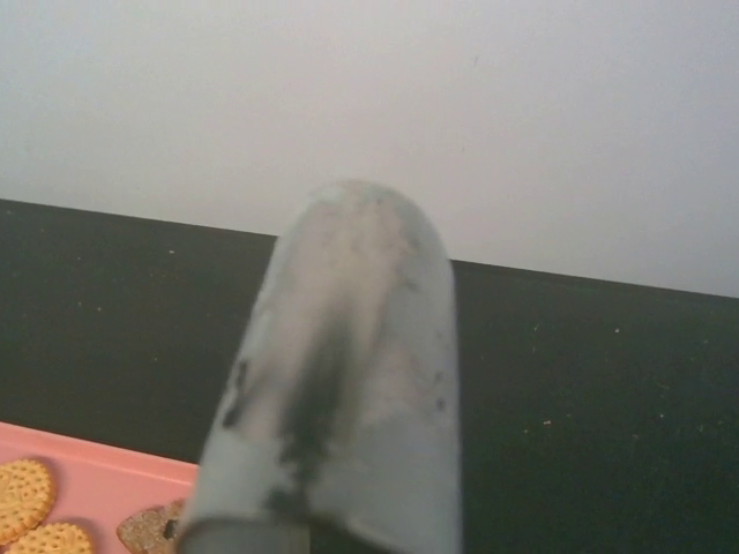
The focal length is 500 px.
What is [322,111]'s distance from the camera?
0.455m

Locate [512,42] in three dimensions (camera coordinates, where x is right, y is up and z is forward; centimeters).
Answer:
(11.3, 18.8, 40.6)

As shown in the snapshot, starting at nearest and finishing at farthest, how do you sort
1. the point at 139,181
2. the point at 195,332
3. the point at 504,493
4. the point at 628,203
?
the point at 504,493 < the point at 195,332 < the point at 628,203 < the point at 139,181

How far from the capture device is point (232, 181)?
1.666 ft

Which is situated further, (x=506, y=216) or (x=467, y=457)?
(x=506, y=216)

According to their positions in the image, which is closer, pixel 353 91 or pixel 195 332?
pixel 195 332

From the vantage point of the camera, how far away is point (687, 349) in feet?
1.467

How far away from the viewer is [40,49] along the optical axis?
43.9cm

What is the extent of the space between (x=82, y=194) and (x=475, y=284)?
17.11 inches

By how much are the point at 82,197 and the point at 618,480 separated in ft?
1.871

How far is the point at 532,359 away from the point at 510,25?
0.267 metres

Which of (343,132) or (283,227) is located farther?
(283,227)

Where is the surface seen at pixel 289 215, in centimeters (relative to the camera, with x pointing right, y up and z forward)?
(-8.6, 6.5, 52.6)

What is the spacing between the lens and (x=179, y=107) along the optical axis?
1.519 feet

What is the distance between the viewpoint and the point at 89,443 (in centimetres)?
30.1

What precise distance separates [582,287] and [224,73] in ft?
1.291

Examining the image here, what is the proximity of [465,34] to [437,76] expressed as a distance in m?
0.039

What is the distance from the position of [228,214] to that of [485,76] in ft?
0.952

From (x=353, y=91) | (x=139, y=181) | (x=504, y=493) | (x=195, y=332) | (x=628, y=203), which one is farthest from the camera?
(x=139, y=181)

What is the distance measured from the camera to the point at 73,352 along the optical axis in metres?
0.371

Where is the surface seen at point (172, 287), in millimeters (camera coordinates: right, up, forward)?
(-178, -10, 439)

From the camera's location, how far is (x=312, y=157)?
1.587 feet

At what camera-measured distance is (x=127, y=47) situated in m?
0.433
